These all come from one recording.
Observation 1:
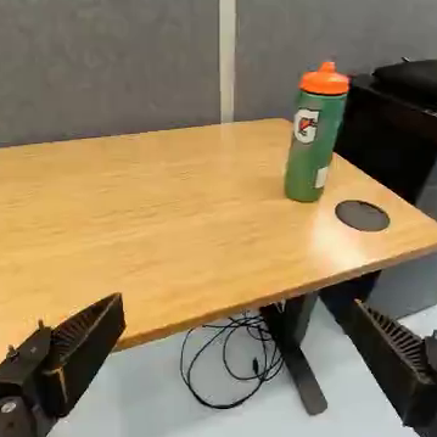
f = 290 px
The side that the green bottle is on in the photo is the right.
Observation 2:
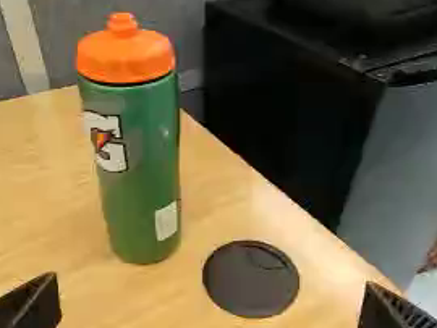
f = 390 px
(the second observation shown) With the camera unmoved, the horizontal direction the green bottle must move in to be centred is right.
